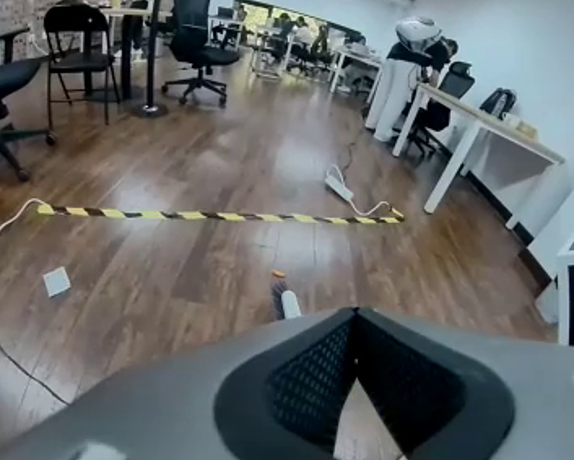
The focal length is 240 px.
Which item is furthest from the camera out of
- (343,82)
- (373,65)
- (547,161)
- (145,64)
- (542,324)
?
(343,82)

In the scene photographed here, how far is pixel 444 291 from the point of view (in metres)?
1.022

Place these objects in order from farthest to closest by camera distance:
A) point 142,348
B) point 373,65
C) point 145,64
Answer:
point 373,65
point 145,64
point 142,348

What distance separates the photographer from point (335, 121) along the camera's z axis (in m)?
2.545

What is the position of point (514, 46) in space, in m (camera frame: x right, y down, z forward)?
(2.245, -1.861, 1.363)

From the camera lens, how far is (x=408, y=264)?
113.1 centimetres

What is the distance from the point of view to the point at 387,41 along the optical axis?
469.3cm

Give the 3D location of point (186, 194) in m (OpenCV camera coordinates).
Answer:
(-0.504, -0.166, 1.222)

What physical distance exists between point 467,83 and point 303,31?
12.283 ft

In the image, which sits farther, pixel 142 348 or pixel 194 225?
pixel 194 225

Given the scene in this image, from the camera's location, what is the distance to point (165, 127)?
1.662 meters

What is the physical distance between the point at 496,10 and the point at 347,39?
10.962 ft

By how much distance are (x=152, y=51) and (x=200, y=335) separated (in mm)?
1892

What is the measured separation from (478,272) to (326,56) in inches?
214.43

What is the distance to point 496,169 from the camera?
176.9 cm

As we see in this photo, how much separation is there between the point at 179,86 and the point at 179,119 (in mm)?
912

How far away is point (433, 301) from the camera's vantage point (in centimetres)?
97.2

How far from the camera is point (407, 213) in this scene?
1.452m

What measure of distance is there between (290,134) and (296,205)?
0.971 meters

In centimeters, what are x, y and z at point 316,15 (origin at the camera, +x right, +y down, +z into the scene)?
(44.0, -521.8, 465.7)

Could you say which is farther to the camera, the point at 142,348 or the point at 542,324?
the point at 542,324

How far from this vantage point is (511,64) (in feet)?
4.774

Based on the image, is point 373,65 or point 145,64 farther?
point 373,65
